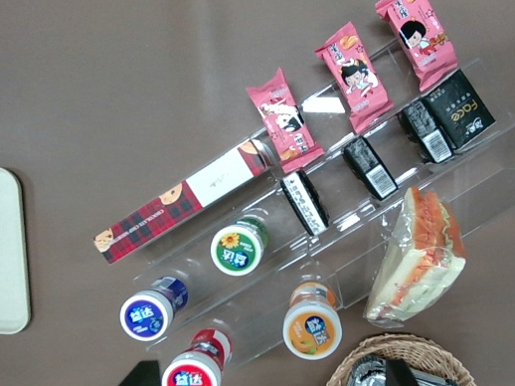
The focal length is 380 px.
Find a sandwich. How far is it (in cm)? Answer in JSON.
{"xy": [416, 259], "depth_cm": 32.5}
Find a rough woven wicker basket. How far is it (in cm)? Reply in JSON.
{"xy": [376, 361], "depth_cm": 52.8}
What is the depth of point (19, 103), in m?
0.566
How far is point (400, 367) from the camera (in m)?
0.127
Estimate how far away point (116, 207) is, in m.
0.583
